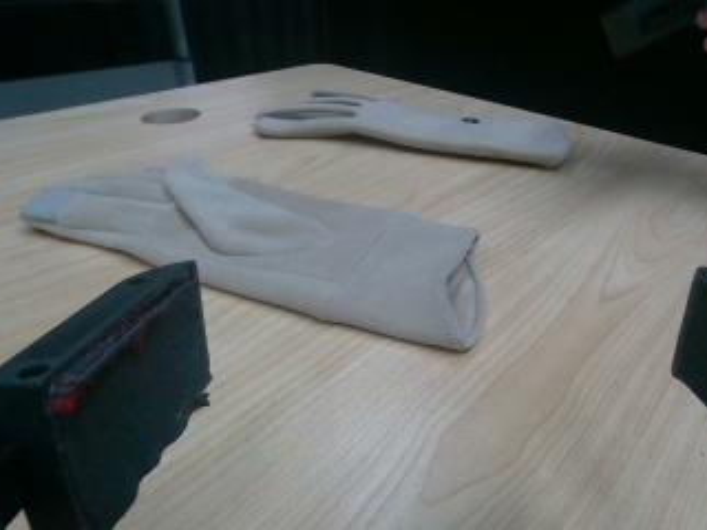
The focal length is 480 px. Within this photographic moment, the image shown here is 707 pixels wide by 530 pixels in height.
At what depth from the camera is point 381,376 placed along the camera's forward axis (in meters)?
0.176

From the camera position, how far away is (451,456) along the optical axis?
5.78 inches

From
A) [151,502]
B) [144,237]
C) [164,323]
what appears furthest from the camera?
[144,237]

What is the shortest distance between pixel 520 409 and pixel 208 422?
104mm

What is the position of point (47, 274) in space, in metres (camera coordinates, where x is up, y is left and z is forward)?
(-0.005, 0.141, 0.235)

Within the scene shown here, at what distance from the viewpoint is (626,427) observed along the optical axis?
6.02 inches

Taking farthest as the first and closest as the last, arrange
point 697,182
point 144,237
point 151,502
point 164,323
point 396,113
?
point 396,113 > point 697,182 > point 144,237 > point 151,502 > point 164,323

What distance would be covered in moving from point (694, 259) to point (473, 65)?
427mm

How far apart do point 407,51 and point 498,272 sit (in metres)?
0.531

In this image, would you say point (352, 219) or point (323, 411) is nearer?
point (323, 411)

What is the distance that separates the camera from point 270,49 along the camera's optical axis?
35.18 inches

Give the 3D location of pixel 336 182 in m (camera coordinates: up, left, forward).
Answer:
(0.054, 0.010, 0.318)

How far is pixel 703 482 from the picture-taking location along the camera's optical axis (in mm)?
135

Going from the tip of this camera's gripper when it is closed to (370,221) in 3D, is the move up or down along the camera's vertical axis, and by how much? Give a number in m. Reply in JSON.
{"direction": "up", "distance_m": 0.031}

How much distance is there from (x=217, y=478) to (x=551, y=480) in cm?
9.9

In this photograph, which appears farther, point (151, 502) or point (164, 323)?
point (151, 502)

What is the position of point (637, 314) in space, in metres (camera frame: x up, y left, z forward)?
(-0.022, -0.125, 0.200)

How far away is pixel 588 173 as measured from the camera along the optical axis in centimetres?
32.8

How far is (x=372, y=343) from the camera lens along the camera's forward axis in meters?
0.191

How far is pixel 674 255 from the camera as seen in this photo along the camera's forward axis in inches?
9.39

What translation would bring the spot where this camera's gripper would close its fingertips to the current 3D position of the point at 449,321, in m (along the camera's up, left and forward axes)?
(-0.016, -0.021, 0.086)

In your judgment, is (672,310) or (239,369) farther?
(672,310)

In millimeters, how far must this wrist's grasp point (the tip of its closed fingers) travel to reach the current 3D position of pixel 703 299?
54

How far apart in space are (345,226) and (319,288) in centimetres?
5.6

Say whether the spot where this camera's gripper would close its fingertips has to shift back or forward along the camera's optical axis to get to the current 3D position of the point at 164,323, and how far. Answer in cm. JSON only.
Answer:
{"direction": "back", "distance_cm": 3.4}

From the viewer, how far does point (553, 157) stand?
328mm

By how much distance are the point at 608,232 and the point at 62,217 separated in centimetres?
29.6
